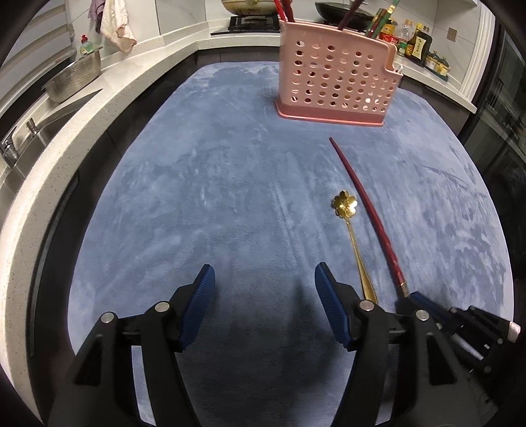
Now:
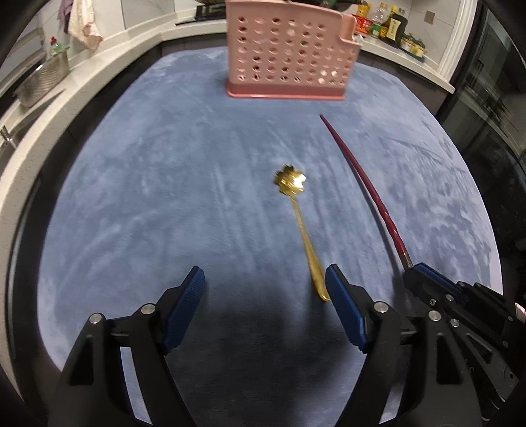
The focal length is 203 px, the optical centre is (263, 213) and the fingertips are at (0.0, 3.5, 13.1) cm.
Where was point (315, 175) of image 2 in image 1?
[364, 201]
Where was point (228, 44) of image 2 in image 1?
[282, 65]
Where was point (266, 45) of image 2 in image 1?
[319, 70]
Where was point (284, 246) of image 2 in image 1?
[341, 264]
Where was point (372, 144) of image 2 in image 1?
[409, 172]
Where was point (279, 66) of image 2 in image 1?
[330, 91]
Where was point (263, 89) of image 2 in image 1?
[312, 112]
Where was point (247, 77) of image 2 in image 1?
[300, 100]
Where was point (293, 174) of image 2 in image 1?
[347, 199]
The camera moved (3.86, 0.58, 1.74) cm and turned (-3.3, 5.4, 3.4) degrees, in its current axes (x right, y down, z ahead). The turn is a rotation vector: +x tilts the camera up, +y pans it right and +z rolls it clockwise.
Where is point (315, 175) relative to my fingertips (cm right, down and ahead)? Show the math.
Same point in image 1: (364, 201)
Lens distortion: too large to triangulate
Depth by eye ≈ 19.2 cm
Right of the camera ≈ 5.1 cm
Down from the camera ≈ -3.7 cm
Offset = (right, down, depth) - fingertips = (5.1, -3.7, 19.2) - (0.0, 3.5, 13.1) = (5.1, -7.2, 6.1) cm
Would closing now pinch that exact spot? no
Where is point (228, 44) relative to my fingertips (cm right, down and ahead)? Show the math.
Same point in image 1: (282, 65)
Lens distortion: too large to triangulate
Depth by eye ≈ 18.4 cm
Right of the camera ≈ -4.4 cm
Down from the camera ≈ -21.0 cm
Offset = (right, down, depth) - fingertips = (-4.4, -21.0, 18.4) - (0.0, 3.5, 13.1) = (-4.4, -24.5, 5.3) cm
Would closing now pinch that exact spot? no
